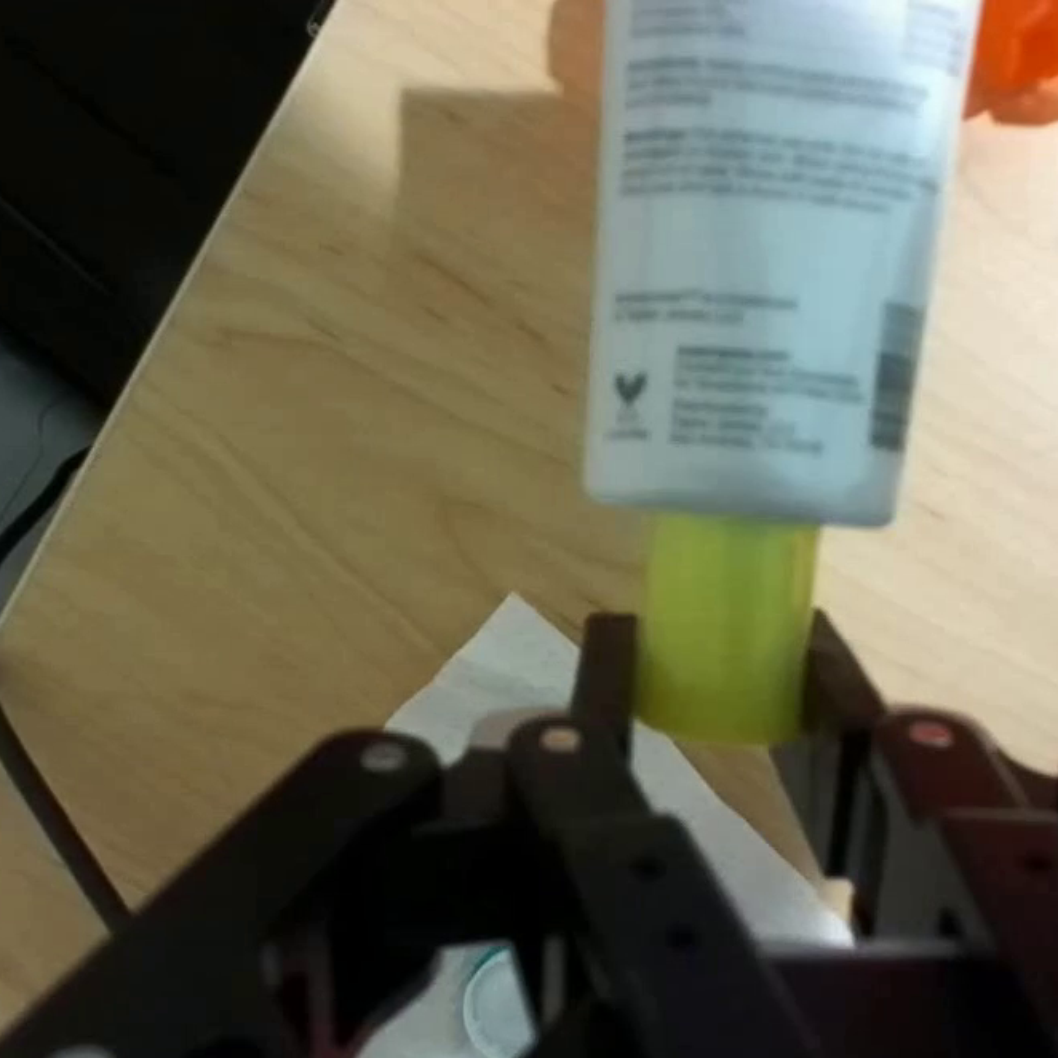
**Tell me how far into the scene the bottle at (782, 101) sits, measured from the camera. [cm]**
roughly 13.8 cm

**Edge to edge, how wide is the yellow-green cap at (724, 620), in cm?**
roughly 2.2 cm

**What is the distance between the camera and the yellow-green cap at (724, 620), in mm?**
roughly 152 mm

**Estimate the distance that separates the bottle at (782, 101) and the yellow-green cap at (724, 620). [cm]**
roughly 6.4 cm

